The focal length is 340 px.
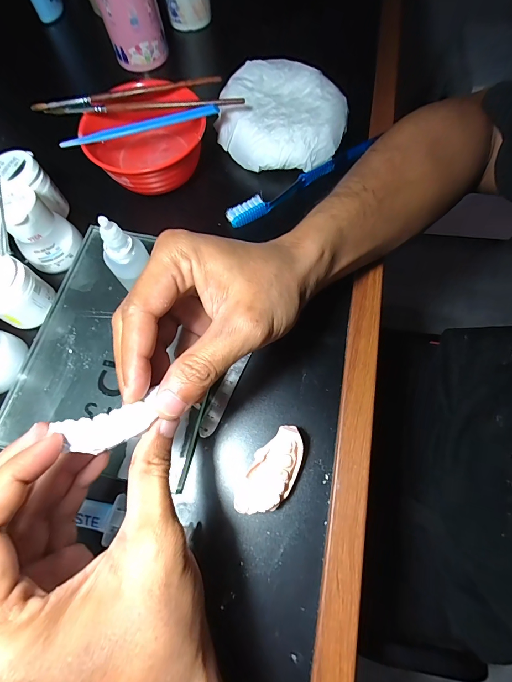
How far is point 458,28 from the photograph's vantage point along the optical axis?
803mm

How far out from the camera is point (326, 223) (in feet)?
0.71

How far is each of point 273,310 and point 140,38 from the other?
39.4cm

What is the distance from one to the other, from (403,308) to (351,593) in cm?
107.1

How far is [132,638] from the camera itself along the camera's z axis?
13.1 cm

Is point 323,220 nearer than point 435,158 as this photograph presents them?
Yes

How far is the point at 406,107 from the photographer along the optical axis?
112.4cm

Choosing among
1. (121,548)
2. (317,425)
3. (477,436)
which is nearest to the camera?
(121,548)

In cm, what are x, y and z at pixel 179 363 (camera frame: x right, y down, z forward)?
(-3.9, 1.1, 17.1)

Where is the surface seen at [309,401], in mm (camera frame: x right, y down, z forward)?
(41, 46, 256)

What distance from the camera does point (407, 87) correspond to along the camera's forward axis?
1041 millimetres

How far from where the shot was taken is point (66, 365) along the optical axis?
0.869 feet

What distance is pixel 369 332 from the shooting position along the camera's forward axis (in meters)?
0.27

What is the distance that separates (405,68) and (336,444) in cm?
117.3

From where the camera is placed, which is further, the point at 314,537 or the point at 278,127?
the point at 278,127

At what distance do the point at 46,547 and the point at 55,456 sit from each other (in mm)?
53

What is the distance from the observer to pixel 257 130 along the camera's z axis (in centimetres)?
31.5

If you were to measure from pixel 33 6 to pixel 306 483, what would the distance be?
0.64 m

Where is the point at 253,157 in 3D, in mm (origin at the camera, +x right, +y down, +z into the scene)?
(-2, -176, 322)

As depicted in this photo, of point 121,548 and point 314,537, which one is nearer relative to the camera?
point 121,548

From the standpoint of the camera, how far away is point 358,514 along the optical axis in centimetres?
22.6

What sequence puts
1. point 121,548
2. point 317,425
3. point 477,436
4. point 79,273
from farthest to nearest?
1. point 477,436
2. point 79,273
3. point 317,425
4. point 121,548

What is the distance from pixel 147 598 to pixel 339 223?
0.22 meters
